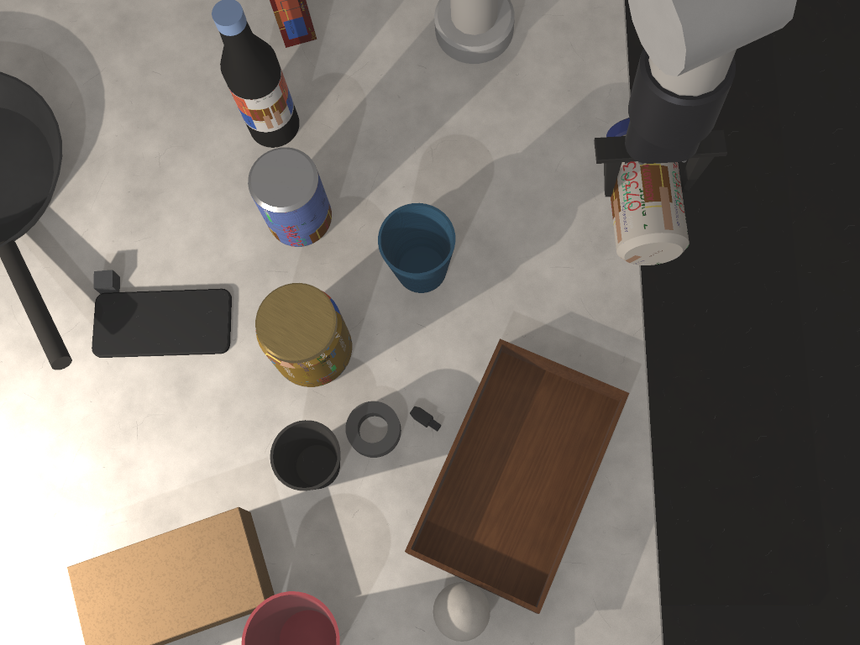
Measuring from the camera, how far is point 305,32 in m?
1.19

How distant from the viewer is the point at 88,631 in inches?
38.62

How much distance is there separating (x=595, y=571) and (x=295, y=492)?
323mm

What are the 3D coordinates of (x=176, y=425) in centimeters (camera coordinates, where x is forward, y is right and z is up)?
(109.2, -27.5, -11.2)

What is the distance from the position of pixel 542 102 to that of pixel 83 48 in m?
0.56

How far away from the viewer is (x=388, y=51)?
1206 mm

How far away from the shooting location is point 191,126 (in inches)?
46.89

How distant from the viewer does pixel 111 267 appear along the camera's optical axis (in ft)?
3.76

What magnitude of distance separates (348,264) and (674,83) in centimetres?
52.4

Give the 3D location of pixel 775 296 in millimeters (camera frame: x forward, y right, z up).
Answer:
(1816, 623, 48)

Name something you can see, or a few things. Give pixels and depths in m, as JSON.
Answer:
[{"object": "can", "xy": [291, 196], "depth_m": 1.040}]

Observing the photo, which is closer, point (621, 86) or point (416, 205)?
point (416, 205)

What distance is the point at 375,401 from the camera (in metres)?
1.07

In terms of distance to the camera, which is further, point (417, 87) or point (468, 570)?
point (417, 87)

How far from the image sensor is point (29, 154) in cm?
118.7

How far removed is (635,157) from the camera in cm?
80.4

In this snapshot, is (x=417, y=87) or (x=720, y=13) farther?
(x=417, y=87)

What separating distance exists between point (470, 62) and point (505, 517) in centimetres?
53.1
